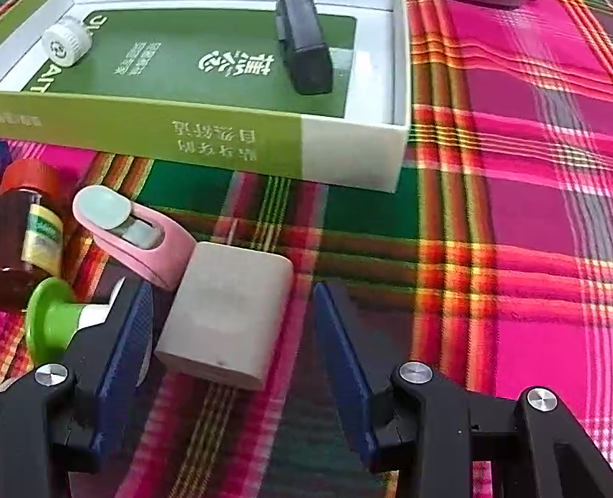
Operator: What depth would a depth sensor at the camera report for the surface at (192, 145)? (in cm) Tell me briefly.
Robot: Estimated at 16.8 cm.
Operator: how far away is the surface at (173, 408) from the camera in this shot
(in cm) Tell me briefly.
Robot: Estimated at 12.8 cm.
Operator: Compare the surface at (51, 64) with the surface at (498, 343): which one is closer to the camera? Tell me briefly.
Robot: The surface at (498, 343).
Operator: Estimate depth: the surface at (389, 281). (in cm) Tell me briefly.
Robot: Approximately 15.3 cm.
